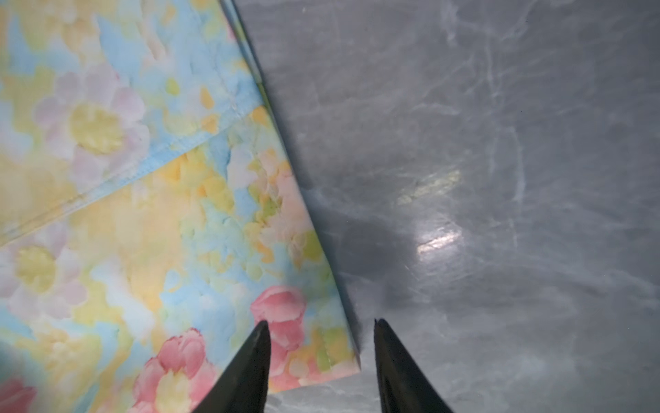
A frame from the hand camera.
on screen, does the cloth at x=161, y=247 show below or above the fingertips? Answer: above
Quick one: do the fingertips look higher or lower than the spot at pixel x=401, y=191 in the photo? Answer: lower
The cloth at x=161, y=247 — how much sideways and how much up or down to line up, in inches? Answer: 2.9in left, 0.8in up
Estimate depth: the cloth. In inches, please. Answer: ~4.2in
